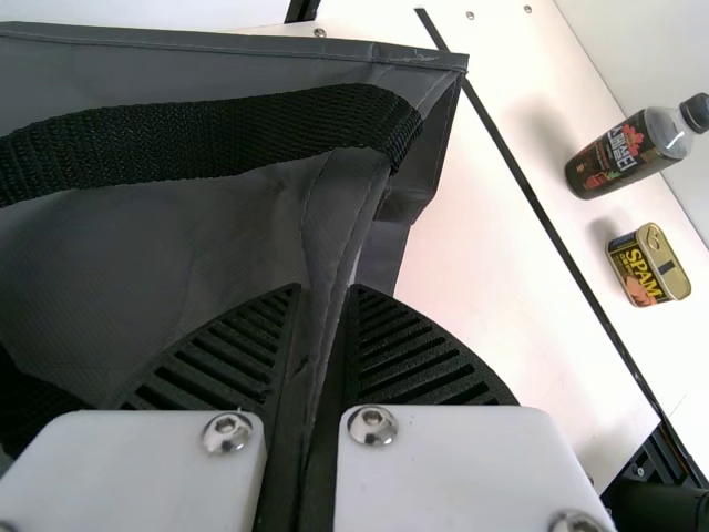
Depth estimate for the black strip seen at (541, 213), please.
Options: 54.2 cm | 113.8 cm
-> 54.2 cm
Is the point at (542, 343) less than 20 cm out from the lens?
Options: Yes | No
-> No
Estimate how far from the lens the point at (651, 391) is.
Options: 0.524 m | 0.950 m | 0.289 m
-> 0.524 m
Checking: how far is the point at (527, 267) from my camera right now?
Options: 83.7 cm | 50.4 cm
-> 50.4 cm
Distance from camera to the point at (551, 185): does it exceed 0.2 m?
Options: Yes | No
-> Yes
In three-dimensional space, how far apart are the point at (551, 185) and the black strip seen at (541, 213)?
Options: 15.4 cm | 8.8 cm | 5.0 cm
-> 5.0 cm
